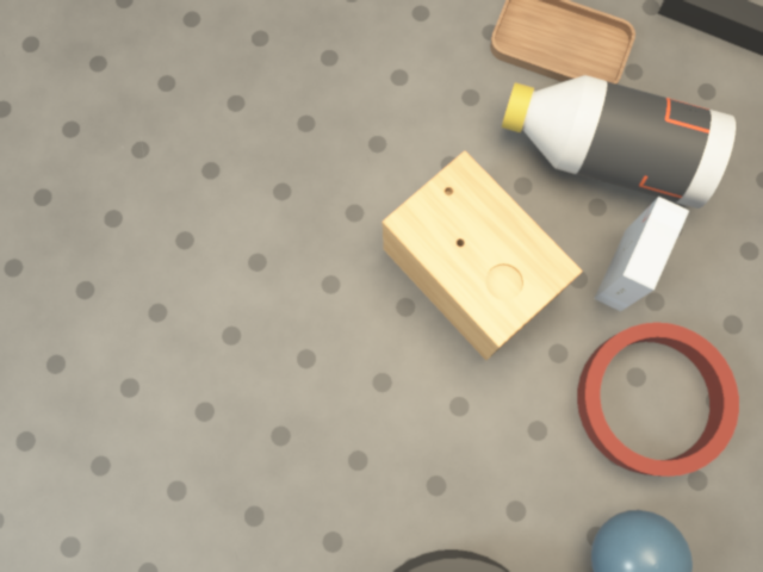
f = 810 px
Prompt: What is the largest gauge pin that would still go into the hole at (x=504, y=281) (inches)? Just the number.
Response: 0.9

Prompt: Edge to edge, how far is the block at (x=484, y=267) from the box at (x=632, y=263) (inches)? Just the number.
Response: 0.9

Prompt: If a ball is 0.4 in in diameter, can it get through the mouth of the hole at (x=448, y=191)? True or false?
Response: false

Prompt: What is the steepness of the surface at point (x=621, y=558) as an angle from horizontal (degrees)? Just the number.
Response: 38

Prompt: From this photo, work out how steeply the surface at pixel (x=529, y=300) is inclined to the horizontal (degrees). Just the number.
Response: 0

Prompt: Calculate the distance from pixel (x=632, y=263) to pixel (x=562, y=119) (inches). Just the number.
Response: 4.1

